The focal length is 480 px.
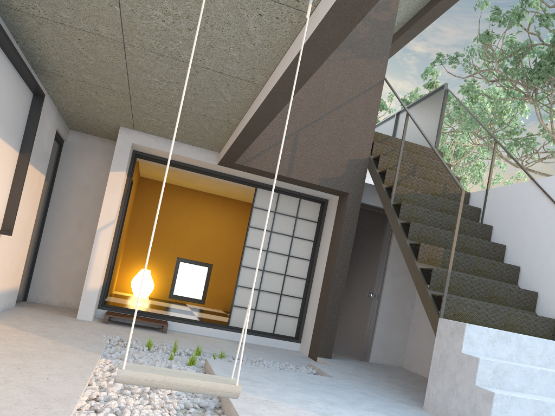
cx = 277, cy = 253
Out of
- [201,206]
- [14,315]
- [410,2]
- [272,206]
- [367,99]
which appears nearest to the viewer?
[14,315]

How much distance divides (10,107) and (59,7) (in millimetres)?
1136

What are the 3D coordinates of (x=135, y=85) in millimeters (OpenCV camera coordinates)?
(-1181, -1394, 3971)

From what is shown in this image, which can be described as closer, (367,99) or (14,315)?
(14,315)

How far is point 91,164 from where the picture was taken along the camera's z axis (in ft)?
19.8

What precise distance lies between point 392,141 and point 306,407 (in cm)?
414

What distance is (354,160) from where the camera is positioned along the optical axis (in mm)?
5755

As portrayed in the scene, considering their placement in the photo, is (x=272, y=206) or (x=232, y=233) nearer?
(x=272, y=206)

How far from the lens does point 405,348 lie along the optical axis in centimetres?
625

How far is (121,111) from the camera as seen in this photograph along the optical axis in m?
4.79

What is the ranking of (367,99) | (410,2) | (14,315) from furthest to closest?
(410,2) > (367,99) > (14,315)

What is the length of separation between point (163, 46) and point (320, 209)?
3.64 meters

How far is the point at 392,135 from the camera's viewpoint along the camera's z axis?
7.95m

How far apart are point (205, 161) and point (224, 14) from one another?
304 centimetres

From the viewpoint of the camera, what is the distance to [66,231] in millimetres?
5960

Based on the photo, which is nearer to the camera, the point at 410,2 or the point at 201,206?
the point at 410,2

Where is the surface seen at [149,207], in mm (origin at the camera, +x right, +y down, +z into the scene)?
(-2265, -817, 8493)

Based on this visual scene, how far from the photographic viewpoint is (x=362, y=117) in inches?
228

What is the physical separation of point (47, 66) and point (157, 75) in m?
1.04

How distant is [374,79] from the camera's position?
5836 mm

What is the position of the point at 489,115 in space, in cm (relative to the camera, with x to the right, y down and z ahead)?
(354, -231, 801)

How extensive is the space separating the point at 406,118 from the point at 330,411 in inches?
131

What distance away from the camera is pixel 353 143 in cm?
575
